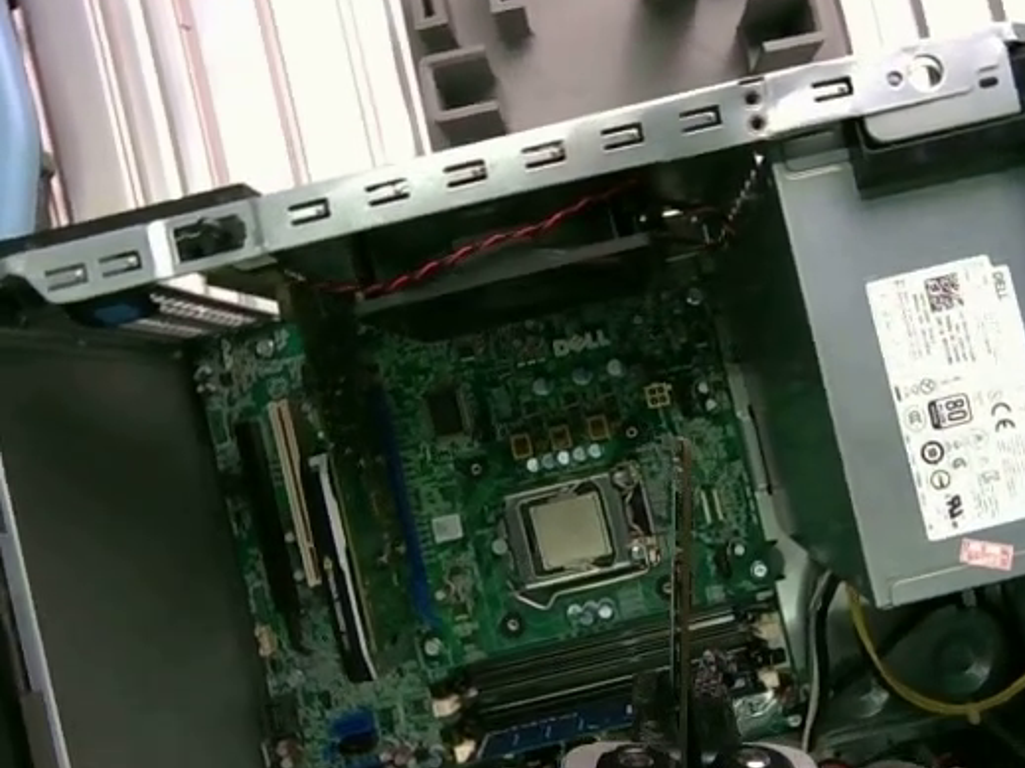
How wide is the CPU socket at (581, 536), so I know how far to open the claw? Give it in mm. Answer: 66 mm.
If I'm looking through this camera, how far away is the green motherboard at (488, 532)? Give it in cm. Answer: 36.7 cm.
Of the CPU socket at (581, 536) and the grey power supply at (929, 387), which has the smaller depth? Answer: The grey power supply.
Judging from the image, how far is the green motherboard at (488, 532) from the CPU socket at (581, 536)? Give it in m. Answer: 0.044 m.
